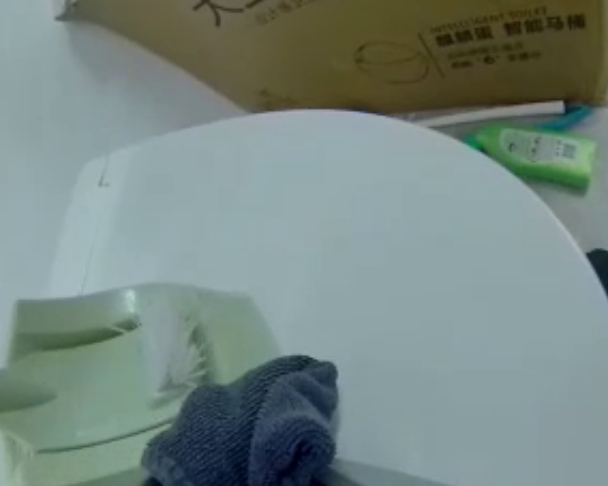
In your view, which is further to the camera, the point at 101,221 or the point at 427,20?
the point at 427,20

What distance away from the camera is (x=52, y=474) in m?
0.080

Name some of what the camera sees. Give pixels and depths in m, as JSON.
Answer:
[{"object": "bunched dark blue cloth", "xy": [251, 459], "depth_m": 0.076}]

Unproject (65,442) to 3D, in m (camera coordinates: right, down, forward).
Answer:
(-0.094, 0.078, 0.092)

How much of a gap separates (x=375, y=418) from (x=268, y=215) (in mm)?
123

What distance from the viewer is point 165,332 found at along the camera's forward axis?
122mm

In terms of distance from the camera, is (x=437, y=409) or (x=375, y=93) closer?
(x=437, y=409)

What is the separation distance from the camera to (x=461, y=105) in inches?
25.59

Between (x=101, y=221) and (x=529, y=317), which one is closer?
(x=529, y=317)

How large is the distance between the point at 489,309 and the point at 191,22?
714 mm

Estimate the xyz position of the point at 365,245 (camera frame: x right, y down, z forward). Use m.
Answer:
(0.028, 0.001, 0.149)

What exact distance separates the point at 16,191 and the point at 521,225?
2.479 ft

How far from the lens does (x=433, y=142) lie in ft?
0.463

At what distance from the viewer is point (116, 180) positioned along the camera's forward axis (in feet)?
1.210

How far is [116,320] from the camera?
0.138 meters

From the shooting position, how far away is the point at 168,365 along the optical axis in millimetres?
113

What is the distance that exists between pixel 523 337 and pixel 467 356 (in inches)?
0.83

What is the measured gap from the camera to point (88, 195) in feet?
1.415
